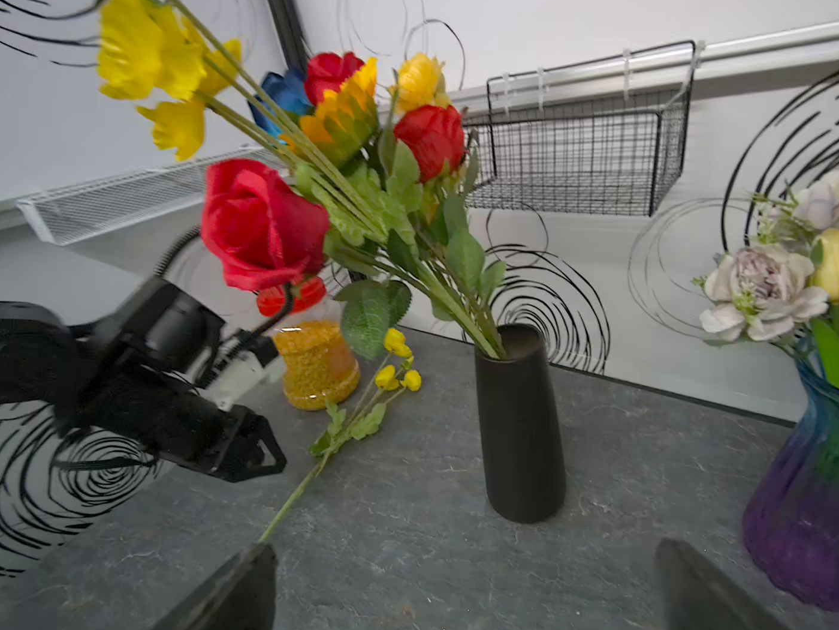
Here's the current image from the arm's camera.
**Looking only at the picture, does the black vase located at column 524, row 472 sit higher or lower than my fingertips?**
Higher

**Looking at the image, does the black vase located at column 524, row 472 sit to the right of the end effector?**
Yes

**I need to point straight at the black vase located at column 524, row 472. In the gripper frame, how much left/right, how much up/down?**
Right 58mm, down 224mm

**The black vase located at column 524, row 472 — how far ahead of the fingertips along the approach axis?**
About 254mm

